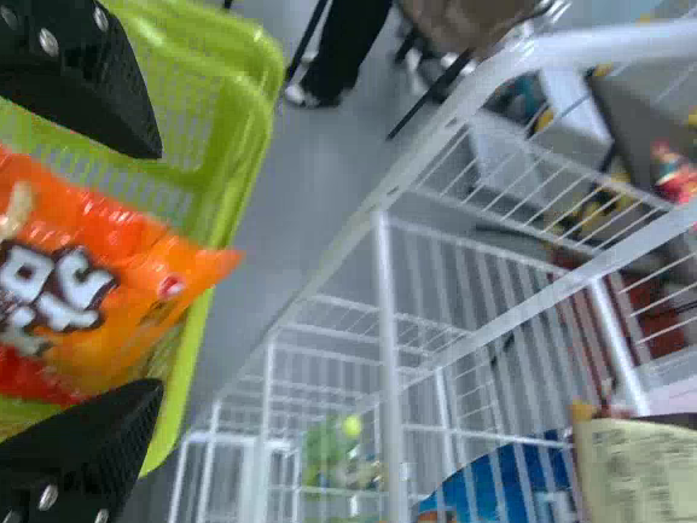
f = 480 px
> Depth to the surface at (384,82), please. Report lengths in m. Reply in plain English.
The camera is separated from the surface at (384,82) by 2.332 metres.
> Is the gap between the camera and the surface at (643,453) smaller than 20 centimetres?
No.
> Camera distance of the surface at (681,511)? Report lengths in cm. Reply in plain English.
From the lens, the surface at (681,511) is about 27.1 centimetres away.
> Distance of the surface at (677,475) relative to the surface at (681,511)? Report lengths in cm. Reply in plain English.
The actual distance between the surface at (681,511) and the surface at (677,475) is close to 1.9 centimetres.
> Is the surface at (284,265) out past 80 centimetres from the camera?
Yes.
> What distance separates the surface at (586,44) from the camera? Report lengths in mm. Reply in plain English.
From the lens, the surface at (586,44) is about 275 millimetres away.
